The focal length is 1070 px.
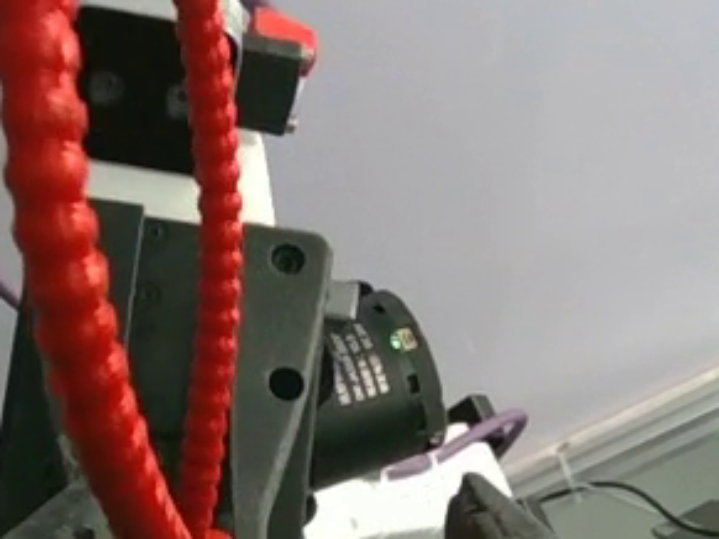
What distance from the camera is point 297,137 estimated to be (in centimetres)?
71.4

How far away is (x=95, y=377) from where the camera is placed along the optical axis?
3.06 inches

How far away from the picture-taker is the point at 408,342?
1.109 ft

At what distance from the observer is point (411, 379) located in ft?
1.10

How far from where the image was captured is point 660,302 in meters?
0.84

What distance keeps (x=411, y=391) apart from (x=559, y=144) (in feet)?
1.50

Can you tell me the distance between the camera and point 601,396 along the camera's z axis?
87.9 cm

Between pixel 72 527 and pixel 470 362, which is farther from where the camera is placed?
pixel 470 362

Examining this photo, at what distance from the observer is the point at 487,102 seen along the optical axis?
731mm

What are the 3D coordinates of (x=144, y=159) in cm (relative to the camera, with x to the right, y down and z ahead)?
(-5.5, -2.8, 27.3)

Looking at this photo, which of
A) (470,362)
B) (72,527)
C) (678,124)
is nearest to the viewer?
(72,527)

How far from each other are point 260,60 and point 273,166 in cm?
45.9

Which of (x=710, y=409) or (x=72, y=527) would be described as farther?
(x=710, y=409)

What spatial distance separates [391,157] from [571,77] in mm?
131

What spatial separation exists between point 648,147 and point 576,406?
0.23 metres

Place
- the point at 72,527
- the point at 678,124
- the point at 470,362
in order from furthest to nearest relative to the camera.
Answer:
the point at 470,362, the point at 678,124, the point at 72,527

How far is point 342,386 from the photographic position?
32.5 centimetres

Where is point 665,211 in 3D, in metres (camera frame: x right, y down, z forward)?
(0.224, -0.041, 0.803)

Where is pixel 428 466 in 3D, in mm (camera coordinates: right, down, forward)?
(32, 93, 499)

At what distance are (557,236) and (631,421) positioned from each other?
0.18 metres

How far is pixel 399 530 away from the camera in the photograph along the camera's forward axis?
1.544ft

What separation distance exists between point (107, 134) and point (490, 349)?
1.952 feet
